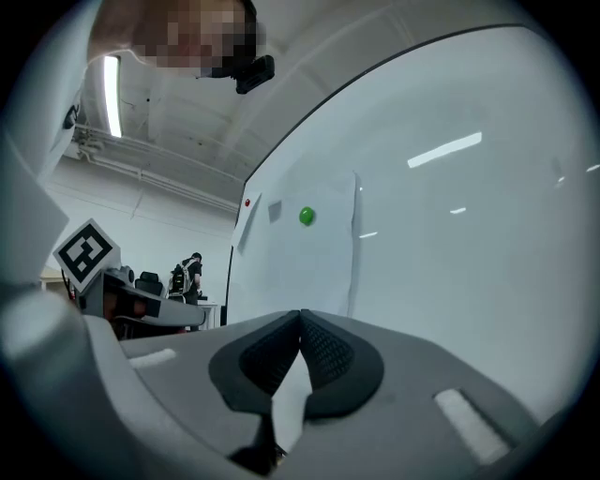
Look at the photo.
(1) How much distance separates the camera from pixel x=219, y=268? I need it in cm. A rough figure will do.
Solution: It's roughly 289 cm from the lens.
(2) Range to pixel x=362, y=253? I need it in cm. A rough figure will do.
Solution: 16 cm or so.
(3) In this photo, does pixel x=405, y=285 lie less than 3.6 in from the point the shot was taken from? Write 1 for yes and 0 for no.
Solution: 0
